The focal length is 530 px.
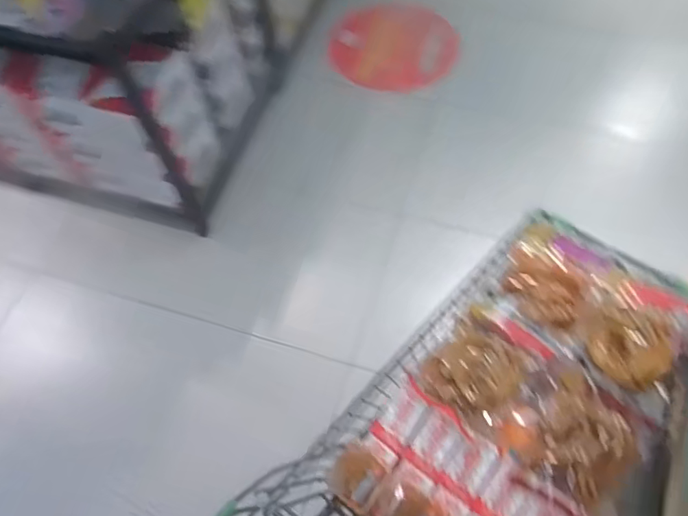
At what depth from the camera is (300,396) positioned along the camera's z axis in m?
1.862

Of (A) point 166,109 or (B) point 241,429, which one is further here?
(B) point 241,429

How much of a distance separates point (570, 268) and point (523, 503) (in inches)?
16.11

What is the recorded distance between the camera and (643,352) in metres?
0.896

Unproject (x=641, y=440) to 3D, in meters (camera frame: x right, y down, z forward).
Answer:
(0.474, 0.290, 0.841)

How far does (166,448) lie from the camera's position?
1799 millimetres

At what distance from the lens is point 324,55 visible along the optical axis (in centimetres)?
206.8

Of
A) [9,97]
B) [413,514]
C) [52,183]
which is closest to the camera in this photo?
[413,514]

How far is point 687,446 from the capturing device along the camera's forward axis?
86.4 centimetres

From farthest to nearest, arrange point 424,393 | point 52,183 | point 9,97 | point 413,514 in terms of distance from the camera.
point 52,183, point 9,97, point 424,393, point 413,514

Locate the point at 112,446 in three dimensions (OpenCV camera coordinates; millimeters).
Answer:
(-775, 631, 1769)

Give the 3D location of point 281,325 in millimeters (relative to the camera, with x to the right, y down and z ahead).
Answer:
(-228, 247, 1929)

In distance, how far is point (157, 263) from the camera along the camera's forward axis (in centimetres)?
187.2

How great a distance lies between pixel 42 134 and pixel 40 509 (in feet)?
3.784

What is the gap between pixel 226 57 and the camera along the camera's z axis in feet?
5.760

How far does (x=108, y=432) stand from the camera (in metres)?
1.777

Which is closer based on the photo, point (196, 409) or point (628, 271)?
point (628, 271)

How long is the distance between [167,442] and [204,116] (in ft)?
3.609

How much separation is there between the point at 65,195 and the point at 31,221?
16.4cm

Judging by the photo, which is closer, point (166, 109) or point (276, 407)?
point (166, 109)

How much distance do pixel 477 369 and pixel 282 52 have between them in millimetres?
1508

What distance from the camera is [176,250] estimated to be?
6.165 feet

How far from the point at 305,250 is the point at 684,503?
1.408 m
